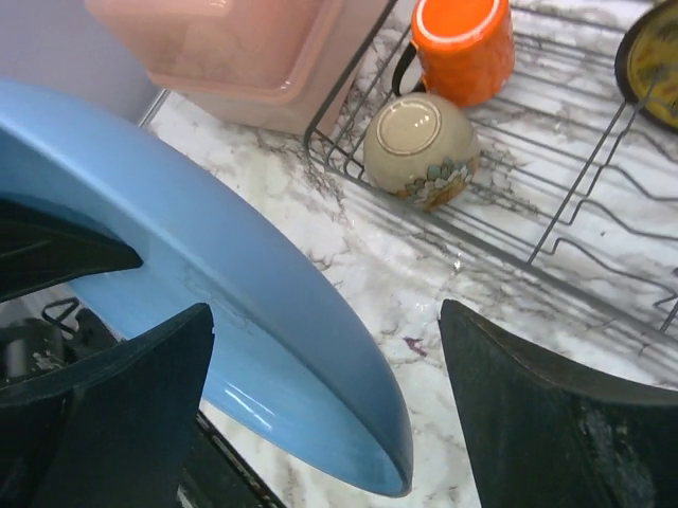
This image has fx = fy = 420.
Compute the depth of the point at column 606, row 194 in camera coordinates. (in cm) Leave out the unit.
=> 37.2
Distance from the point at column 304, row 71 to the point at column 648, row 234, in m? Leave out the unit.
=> 0.338
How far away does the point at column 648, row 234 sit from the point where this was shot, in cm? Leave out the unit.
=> 35.1
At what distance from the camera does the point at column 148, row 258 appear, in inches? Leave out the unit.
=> 7.6
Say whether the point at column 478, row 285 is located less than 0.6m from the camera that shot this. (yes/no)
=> Yes.
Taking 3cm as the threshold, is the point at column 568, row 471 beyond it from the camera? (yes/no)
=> Yes.
